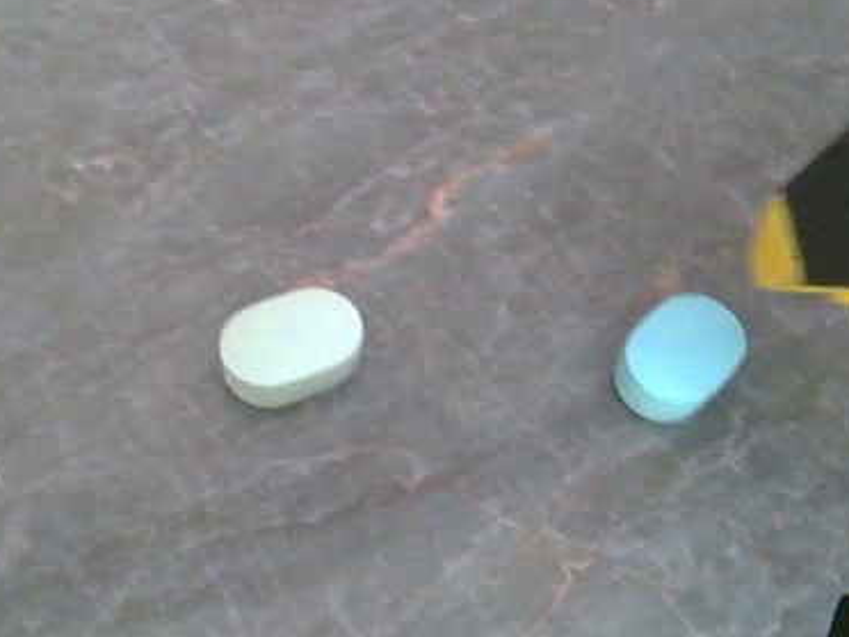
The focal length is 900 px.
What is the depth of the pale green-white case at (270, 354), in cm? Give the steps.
Real size ≈ 6.1 cm
Edges: (221, 373), (362, 320)
Size in the image = √((362 - 221)² + (373 - 320)²) = 151 px
Depth = focal length · real size / size in the image = 900 · 6.1 / 151 = 36.4 cm
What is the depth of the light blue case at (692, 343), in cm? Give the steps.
Real size ≈ 6.0 cm
Edges: (628, 407), (727, 309)
Size in the image = √((727 - 628)² + (407 - 309)²) = 139 px
Depth = focal length · real size / size in the image = 900 · 6.0 / 139 = 38.8 cm
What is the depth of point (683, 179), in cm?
45.8
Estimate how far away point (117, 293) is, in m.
0.40
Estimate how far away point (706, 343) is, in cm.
37.1
